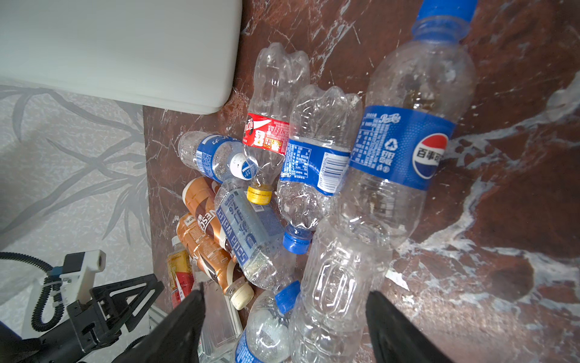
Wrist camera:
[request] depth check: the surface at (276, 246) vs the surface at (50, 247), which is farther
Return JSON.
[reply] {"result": "surface at (50, 247)"}
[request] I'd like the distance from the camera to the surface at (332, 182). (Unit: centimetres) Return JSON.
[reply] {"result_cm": 18.6}
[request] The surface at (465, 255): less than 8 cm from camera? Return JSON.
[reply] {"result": false}
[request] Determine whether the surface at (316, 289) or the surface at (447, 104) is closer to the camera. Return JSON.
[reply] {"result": "surface at (447, 104)"}
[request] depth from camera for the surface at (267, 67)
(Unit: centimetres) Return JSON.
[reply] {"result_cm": 20.3}
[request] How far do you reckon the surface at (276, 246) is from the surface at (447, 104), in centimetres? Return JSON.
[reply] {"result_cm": 18.5}
